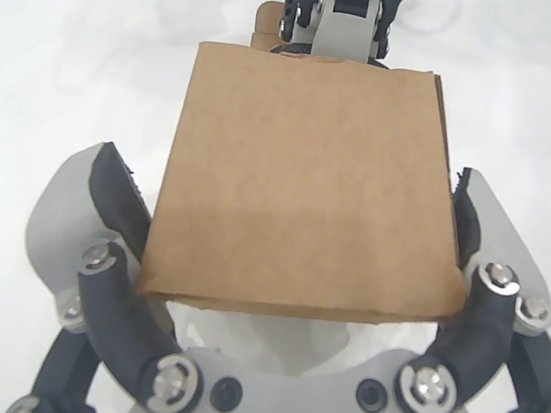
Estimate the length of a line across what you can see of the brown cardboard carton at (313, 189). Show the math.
True size ≈ 8.5 cm
Endpoints: (166, 168), (451, 209)
Apparent size = √((451 - 166)² + (209 - 168)²) = 288 px
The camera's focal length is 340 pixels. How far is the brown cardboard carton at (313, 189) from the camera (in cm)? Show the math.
Depth = focal length · true size / apparent size = 340 · 8.5 / 288 = 10.0 cm
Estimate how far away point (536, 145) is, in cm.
21.1
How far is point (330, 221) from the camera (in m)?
0.094
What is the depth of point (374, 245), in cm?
9.3
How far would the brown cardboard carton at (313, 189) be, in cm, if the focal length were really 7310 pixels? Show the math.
Depth = focal length · true size / apparent size = 7310 · 8.5 / 288 = 215.7 cm
